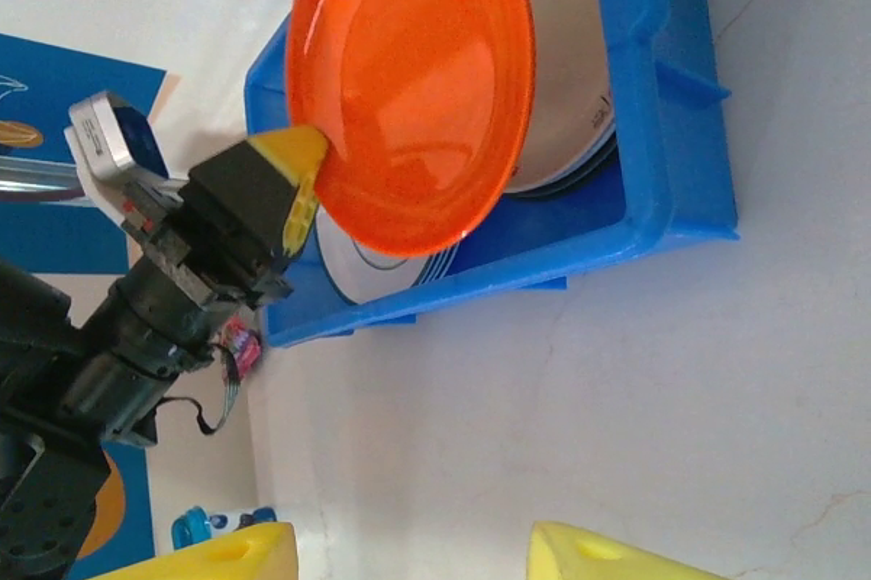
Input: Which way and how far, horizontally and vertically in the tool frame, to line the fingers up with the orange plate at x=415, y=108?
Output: right: 1 millimetre, up: 53 millimetres
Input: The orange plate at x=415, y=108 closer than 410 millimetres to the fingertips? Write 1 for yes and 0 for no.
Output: 1
